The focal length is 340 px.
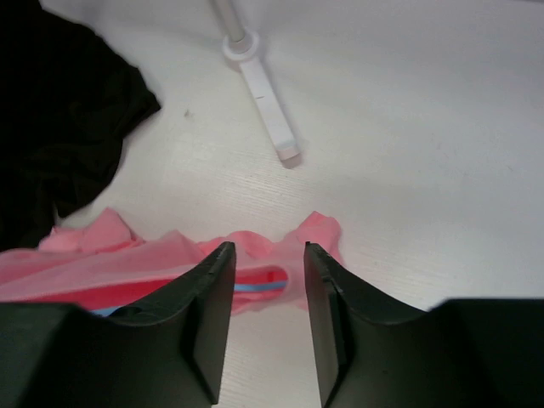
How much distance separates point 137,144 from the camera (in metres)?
0.50

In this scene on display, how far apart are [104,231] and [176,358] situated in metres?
0.44

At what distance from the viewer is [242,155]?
1.550 feet

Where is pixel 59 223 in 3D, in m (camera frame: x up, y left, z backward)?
(-0.030, 0.310, -0.492)

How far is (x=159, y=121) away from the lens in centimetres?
50.3

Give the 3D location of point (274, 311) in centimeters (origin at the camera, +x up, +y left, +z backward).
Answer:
(-13.8, -0.6, -42.5)

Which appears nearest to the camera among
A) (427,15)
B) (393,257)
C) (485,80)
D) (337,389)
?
(337,389)

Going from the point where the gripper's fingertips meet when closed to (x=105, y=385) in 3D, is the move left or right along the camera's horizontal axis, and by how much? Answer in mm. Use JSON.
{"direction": "left", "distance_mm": 21}

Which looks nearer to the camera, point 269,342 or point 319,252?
point 319,252

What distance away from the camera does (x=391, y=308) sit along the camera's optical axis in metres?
0.07

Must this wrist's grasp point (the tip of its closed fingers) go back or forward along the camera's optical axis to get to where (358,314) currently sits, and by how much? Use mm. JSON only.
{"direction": "back", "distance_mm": 83}

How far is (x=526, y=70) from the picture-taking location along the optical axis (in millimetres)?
441

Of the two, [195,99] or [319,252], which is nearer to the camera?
[319,252]

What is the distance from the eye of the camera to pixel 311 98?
0.47m

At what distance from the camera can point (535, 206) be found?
406 mm

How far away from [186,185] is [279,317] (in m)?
0.22

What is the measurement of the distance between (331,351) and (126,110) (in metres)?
0.49

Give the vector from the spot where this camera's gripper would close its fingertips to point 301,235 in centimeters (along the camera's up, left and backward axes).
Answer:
(-2.1, -4.2, -28.5)

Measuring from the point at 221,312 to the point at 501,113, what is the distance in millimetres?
480

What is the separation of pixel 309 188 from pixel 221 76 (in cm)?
21.9

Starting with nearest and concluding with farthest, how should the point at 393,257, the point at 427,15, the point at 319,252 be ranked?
the point at 319,252 → the point at 393,257 → the point at 427,15

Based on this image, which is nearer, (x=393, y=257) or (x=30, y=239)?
(x=393, y=257)

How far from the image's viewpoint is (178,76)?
513 mm

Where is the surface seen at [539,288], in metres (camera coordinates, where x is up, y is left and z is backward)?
(-0.101, -0.317, -0.388)

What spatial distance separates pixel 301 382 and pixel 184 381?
387 mm

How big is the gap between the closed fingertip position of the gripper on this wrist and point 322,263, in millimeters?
41

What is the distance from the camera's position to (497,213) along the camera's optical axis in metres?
0.41
